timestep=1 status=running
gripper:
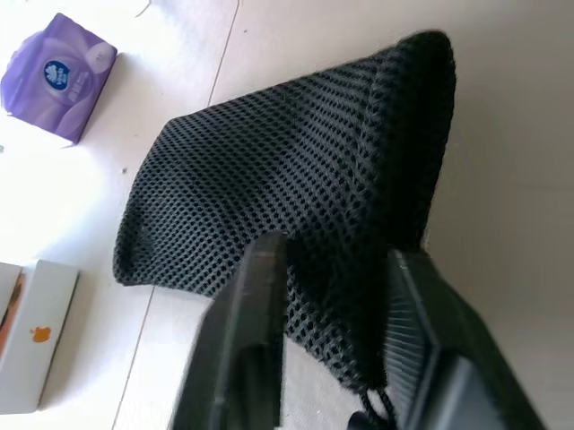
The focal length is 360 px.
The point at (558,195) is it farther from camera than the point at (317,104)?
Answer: No.
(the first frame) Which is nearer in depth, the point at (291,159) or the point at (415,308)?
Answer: The point at (415,308).
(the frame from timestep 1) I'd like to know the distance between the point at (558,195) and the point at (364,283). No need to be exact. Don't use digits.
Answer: Two inches.
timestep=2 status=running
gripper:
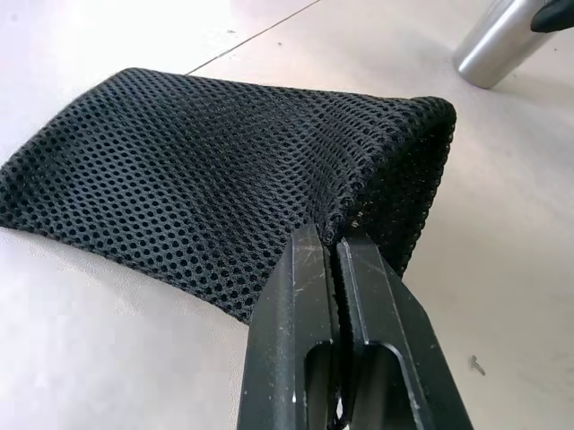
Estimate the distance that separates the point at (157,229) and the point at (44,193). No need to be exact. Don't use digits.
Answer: Two inches.
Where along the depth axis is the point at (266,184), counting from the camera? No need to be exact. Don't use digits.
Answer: Six inches.
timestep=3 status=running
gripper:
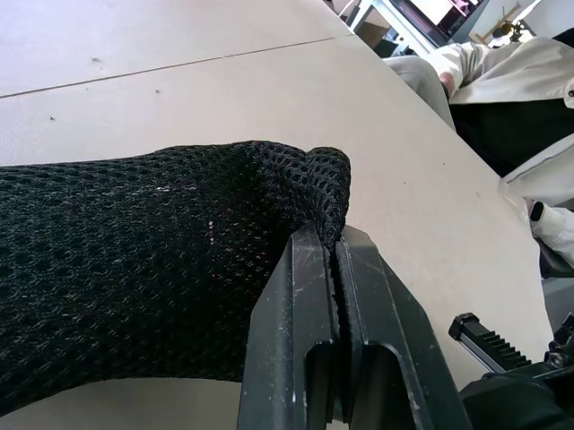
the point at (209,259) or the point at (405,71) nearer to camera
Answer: The point at (209,259).
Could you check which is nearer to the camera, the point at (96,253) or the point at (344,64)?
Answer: The point at (96,253).
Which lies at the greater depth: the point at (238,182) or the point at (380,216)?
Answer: The point at (380,216).
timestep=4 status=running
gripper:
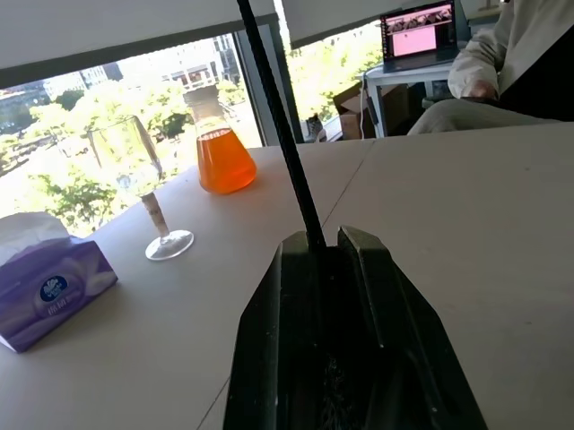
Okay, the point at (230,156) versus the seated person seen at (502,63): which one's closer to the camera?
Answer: The point at (230,156).
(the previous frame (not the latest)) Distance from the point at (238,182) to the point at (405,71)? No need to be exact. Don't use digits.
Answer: Twenty-four inches.
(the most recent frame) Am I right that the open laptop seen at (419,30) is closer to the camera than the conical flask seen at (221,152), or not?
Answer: No.
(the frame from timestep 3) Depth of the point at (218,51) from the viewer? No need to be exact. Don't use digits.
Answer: Eleven inches.
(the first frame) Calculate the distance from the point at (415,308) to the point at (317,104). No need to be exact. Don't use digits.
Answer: Four inches.
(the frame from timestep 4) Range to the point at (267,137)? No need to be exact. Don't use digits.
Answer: Sixty inches.
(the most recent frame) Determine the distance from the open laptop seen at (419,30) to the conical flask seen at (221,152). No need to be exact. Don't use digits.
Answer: Forty-seven inches.
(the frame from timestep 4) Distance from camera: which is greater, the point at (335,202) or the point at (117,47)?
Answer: The point at (117,47).
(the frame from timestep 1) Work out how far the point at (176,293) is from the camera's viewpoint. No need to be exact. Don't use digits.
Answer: Seven inches.
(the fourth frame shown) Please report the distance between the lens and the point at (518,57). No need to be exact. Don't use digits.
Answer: Thirty-four inches.
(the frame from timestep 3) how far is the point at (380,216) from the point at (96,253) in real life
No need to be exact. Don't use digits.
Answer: Nine inches.
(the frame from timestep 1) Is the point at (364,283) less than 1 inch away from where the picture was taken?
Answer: No.
